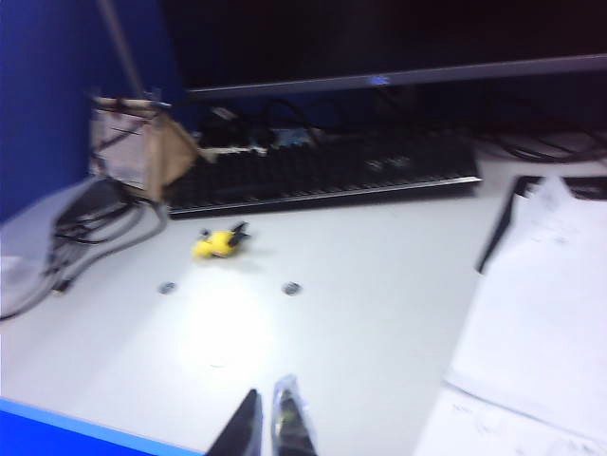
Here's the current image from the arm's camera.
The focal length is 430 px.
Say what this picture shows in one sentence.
It shows a white desk with a monitor, a black keyboard, a small yellow and black object, cables and some papers.

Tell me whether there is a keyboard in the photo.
Yes, there is.

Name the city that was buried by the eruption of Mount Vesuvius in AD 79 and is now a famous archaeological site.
The city was Pompeii.

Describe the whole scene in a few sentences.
A white desk holds a black keyboard beneath a dark monitor, with a small yellow and black object in front of the keyboard. Cables lie on the left near a brownish box-like item, and white sheets of paper are on the right. The tips of a gripper show at the bottom edge, and the image is somewhat blurry.

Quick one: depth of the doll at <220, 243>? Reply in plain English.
20.4 in.

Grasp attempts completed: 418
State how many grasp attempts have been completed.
418 grasp attempts have been completed.

